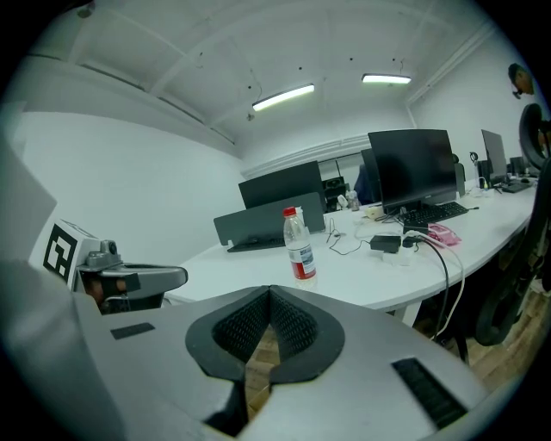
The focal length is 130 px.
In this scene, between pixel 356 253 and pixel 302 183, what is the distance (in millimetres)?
610

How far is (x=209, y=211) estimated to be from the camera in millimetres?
2037

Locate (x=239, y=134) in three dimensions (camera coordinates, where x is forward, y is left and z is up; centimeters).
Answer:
(346.1, 102.2, 259.9)

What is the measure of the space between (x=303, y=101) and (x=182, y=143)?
295.9 centimetres

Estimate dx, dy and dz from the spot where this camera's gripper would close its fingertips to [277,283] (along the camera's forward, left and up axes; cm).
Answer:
(30.0, -2.0, -15.5)

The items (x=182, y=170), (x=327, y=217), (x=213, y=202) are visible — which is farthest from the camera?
(x=213, y=202)

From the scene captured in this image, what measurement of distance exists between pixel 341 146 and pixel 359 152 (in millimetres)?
537

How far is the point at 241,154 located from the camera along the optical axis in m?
3.594

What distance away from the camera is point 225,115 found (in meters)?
2.367

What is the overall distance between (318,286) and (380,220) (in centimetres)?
64.1

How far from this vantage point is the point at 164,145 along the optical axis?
1380mm

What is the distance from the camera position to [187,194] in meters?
1.681

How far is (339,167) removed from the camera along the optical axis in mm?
3230

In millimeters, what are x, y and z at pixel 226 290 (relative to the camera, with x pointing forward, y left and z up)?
(425, 169, -253)

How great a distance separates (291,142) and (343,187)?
5.932ft

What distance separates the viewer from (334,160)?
10.561 ft

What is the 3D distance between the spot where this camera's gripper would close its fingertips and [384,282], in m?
0.342

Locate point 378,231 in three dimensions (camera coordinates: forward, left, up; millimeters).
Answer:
(546, -520, -52)

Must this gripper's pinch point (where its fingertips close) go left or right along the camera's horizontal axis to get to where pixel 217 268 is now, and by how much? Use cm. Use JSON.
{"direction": "left", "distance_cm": 29.5}

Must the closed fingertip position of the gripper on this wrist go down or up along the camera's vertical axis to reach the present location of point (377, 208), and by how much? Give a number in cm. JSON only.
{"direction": "up", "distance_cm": 13.2}

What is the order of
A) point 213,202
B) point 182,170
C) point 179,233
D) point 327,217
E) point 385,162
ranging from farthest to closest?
1. point 213,202
2. point 182,170
3. point 179,233
4. point 327,217
5. point 385,162

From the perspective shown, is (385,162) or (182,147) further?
(182,147)

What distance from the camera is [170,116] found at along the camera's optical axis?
1.511m

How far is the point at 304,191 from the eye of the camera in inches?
35.64

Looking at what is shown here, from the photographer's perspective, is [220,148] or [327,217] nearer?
[327,217]

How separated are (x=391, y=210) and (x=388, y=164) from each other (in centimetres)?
31.3

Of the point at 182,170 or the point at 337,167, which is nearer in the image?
the point at 182,170
